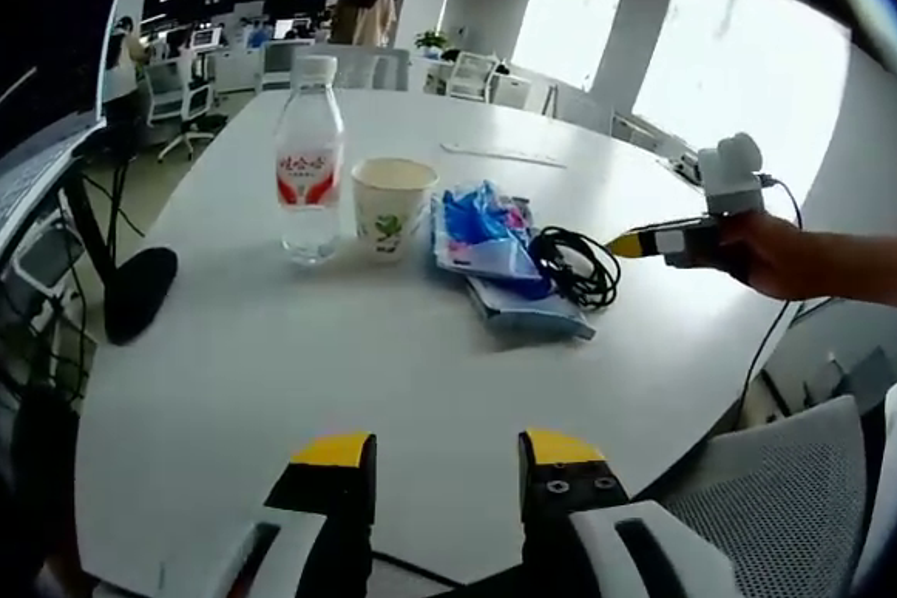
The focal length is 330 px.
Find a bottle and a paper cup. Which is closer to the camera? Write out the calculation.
Bottle: at (309, 139), depth ≈ 19.6 cm
Paper cup: at (392, 193), depth ≈ 24.1 cm
Comparison: 19.6 < 24.1
Answer: bottle
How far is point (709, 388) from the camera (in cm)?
26.3
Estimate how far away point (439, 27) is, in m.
4.162
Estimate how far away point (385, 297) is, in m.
0.267
